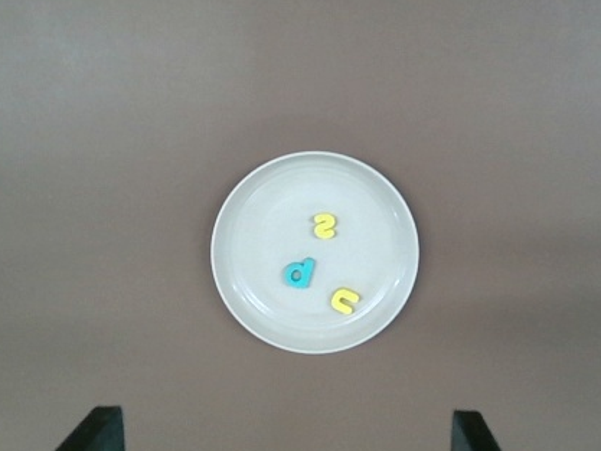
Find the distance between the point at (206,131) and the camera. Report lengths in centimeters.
53.9
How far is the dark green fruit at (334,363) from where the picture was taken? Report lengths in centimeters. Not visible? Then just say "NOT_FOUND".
NOT_FOUND
